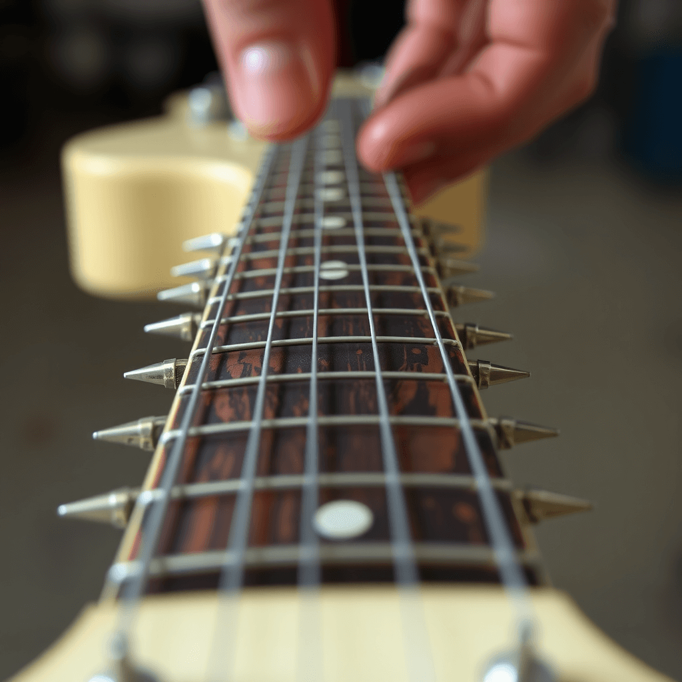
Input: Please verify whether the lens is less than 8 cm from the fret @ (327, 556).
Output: No.
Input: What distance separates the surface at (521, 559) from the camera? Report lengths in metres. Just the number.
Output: 0.140
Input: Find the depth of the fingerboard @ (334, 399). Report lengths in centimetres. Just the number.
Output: 17.7
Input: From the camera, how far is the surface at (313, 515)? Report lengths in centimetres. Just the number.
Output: 14.7
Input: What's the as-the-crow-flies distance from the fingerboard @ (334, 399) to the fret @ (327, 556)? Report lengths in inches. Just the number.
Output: 1.6
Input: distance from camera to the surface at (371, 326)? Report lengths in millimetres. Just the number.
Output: 203
